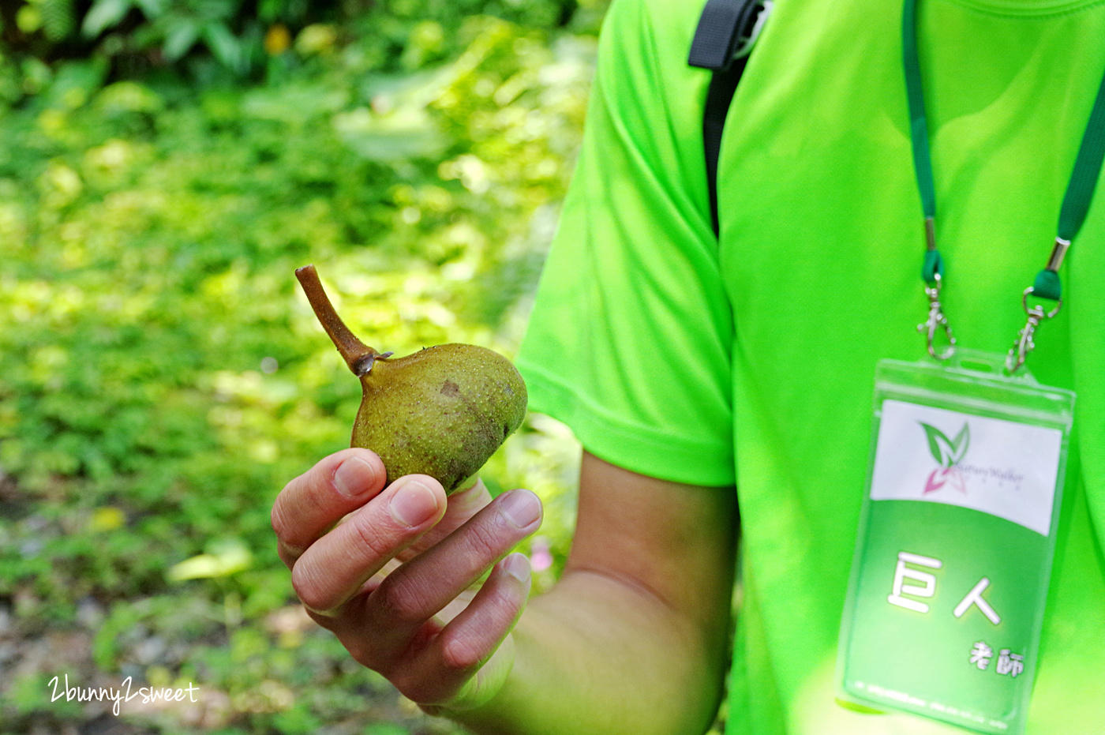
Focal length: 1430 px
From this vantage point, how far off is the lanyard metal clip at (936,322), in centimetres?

About 53.6 centimetres.

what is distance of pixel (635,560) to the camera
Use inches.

About 24.3 inches.

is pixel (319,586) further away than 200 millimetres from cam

Yes.

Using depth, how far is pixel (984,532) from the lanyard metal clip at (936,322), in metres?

About 0.080 metres.

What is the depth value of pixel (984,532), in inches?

About 20.4 inches.

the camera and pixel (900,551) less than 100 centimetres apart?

Yes.

